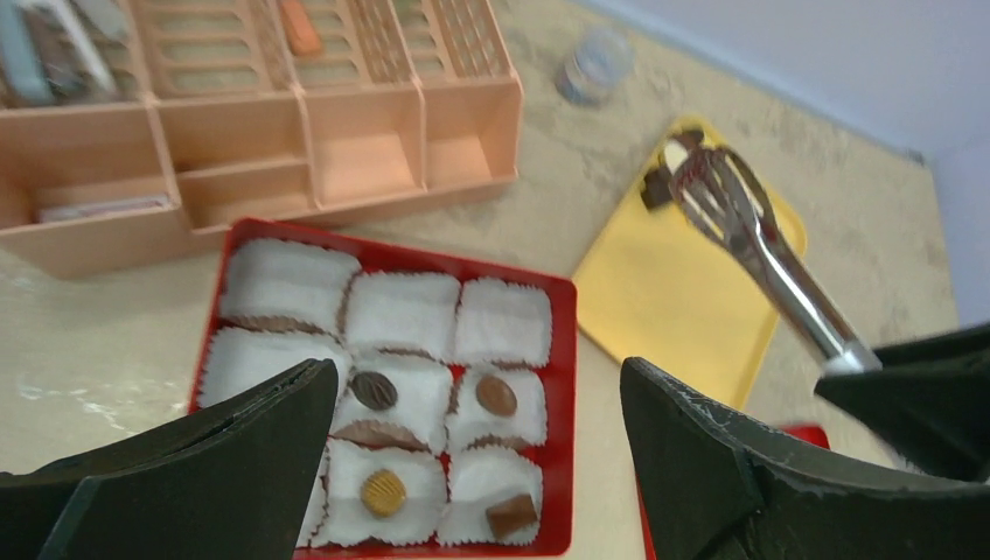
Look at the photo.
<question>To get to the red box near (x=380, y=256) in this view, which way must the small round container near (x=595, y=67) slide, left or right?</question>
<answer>Left.</answer>
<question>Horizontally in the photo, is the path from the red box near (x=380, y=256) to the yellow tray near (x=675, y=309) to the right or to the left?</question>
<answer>Right.</answer>
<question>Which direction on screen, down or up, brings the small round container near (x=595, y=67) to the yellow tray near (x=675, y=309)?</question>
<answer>Down.</answer>
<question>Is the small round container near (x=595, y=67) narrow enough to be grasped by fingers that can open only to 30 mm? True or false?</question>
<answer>False.</answer>
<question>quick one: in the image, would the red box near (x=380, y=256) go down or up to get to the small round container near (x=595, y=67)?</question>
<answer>Up.</answer>
